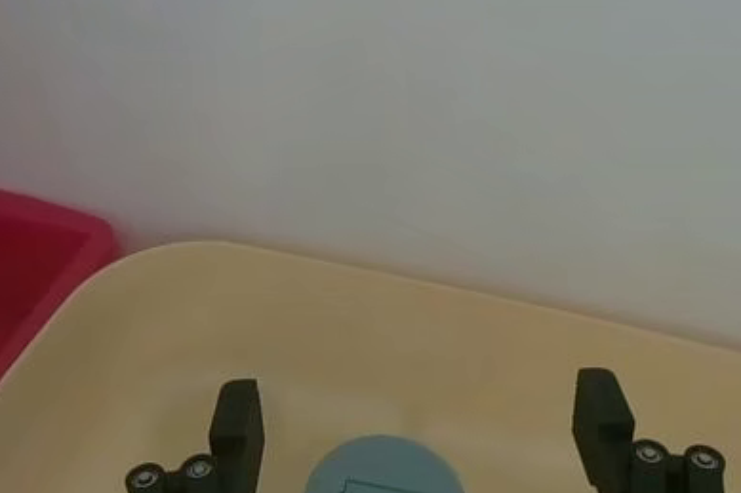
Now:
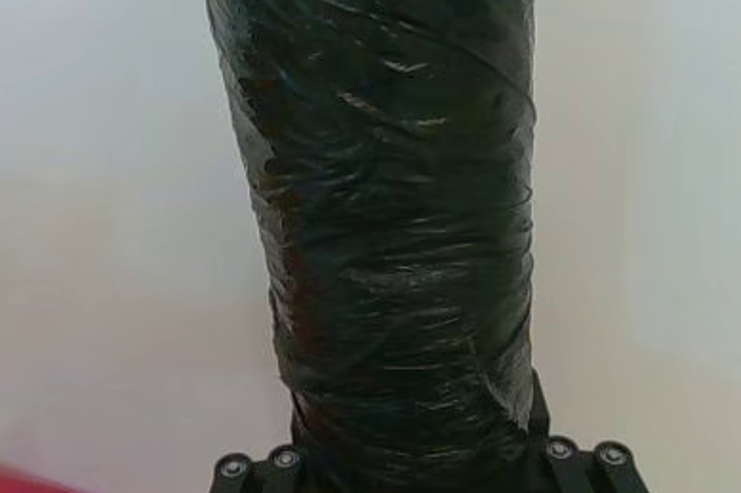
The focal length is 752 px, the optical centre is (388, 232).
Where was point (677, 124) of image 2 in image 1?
out of view
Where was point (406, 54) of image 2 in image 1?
moved
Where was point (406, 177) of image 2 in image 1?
moved
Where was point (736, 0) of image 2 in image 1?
out of view
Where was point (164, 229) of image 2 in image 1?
out of view
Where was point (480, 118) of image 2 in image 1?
moved
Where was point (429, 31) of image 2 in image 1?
moved
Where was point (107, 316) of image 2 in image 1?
out of view
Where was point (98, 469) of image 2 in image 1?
out of view
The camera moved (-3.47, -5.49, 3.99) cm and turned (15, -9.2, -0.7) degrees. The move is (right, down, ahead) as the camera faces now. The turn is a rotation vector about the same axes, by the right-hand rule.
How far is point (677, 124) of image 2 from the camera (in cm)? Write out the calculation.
Same point in image 1: out of view, so can't triangulate
Depth by eye ≈ 18.3 cm
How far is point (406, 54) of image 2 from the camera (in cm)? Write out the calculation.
Same point in image 1: it moved, so can't triangulate
Depth by eye ≈ 8.8 cm
